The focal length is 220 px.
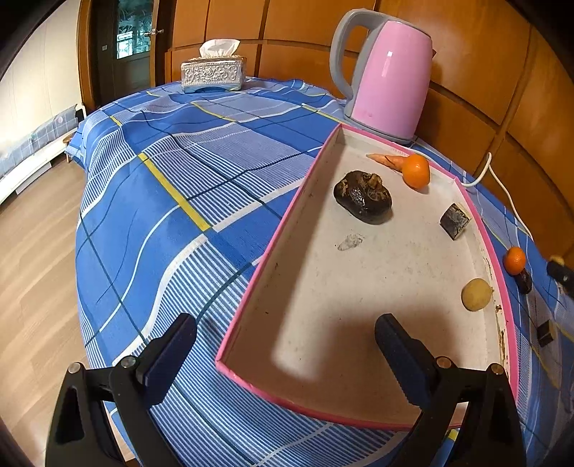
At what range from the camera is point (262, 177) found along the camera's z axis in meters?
0.190

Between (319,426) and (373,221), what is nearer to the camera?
(319,426)

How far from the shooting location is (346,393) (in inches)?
3.49

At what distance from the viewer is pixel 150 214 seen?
0.152 m

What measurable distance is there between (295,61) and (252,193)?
25.16 inches

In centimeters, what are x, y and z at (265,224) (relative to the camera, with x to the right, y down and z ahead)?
(-1.4, -1.7, 15.2)

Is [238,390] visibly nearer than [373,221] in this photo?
Yes

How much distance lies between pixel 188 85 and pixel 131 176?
450mm

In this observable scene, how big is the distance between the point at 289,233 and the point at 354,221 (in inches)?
2.40

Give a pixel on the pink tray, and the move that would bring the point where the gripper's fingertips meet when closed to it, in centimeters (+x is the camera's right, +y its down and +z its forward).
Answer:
[273,248], offset (-0.6, -3.6, -2.4)

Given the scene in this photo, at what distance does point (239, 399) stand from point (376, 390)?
7.4 centimetres

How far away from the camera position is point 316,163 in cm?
17.0

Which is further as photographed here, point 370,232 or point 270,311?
point 370,232

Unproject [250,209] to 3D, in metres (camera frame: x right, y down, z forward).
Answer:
(-0.026, -0.030, 0.160)

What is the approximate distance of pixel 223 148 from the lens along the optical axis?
221 mm

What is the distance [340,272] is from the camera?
135 mm

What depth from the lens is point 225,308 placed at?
116 millimetres

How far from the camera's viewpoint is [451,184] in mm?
234
